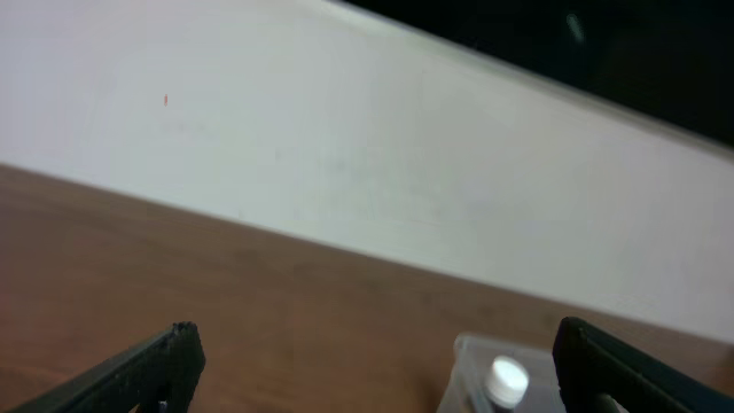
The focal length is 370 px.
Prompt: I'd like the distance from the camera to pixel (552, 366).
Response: 36 cm

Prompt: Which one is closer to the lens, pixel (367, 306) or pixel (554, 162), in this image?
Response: pixel (367, 306)

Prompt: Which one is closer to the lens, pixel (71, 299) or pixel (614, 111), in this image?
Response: pixel (71, 299)

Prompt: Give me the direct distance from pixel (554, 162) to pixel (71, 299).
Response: 69 cm

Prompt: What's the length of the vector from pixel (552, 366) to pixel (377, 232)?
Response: 35 cm

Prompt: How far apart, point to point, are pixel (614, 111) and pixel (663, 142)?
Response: 12 cm

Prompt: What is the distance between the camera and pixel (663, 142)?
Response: 65 cm

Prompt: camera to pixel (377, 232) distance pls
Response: 65 cm

